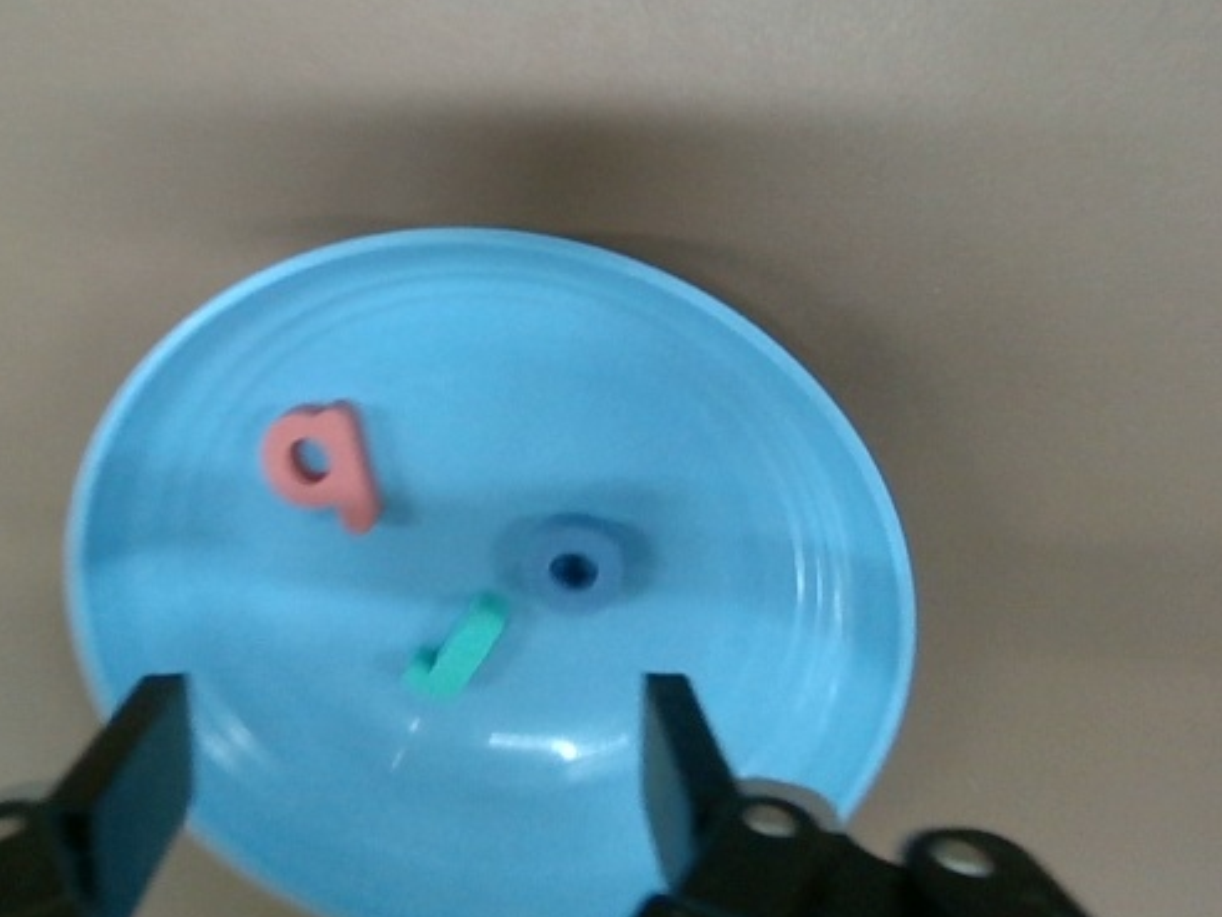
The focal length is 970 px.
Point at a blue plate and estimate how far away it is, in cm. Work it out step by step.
Pixel: (604, 458)
Edges: (68, 580), (910, 580)
Apparent size = 910 − 68 = 842 px
Physical size ≈ 19.4 cm
Distance from the camera = focal length × physical size / apparent size = 970 × 19.4 / 842 = 22.3 cm
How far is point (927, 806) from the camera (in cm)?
25.6
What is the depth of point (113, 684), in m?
0.24
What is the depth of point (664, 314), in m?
0.21
